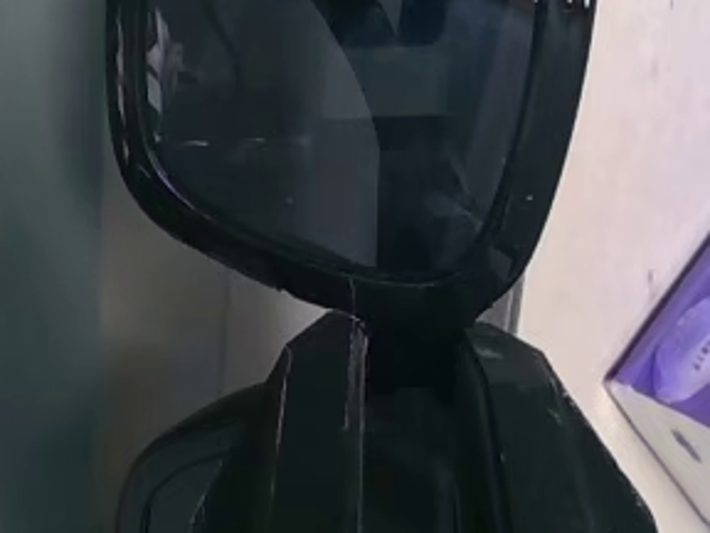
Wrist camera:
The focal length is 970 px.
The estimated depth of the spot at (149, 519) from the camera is 12.4 cm.
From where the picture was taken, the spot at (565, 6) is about 10.5 cm away.
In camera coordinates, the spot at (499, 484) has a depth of 8.8 cm.
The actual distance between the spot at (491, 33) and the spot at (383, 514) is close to 5.8 cm.
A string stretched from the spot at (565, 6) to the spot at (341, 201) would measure 3.2 cm.
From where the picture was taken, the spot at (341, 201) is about 11.1 cm away.
